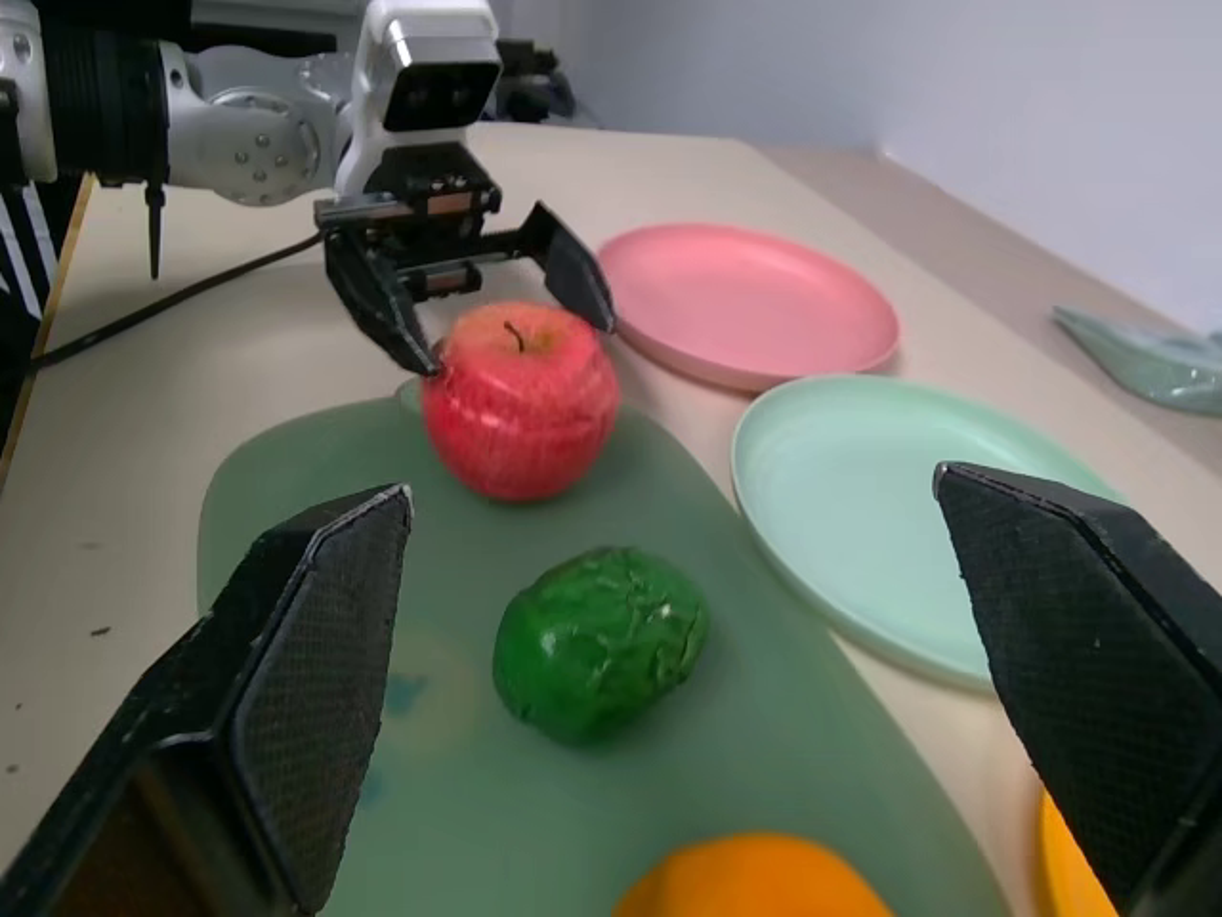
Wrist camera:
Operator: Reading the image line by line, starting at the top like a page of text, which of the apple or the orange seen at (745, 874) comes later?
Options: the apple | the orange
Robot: the orange
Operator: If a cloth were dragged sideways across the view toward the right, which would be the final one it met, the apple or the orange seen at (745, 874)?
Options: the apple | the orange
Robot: the orange
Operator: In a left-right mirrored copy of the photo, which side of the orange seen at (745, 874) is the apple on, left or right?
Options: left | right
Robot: right
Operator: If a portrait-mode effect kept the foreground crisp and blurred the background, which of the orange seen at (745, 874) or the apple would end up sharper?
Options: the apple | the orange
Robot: the orange
